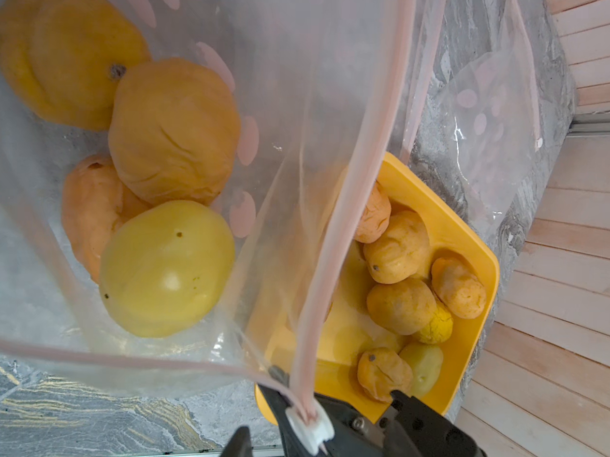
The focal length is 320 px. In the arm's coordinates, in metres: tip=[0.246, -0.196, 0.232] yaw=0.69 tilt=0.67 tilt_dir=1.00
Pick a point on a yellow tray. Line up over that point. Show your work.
Yellow tray: at (353, 334)
Spot straight below the gripper: (206, 313)
Error right in the image ≈ 0.211 m
Error up in the image ≈ -0.131 m
Image right, in the arm's axes = (cos(yaw), sin(yaw)) = (cos(0.69), sin(0.69)) = (0.771, 0.637)
Image up, in the arm's axes = (-sin(yaw), cos(yaw)) = (-0.637, 0.771)
Move = error right * image right + error up * image up = 0.211 * (0.771, 0.637) + (-0.131) * (-0.637, 0.771) = (0.246, 0.033) m
Target = tip + move = (0.246, -0.196) + (0.246, 0.033) = (0.492, -0.163) m
Length of the move = sqrt(0.246^2 + 0.033^2) = 0.248 m
Lined up to begin with (within 0.02 m)? 0.248 >= 0.02, so no
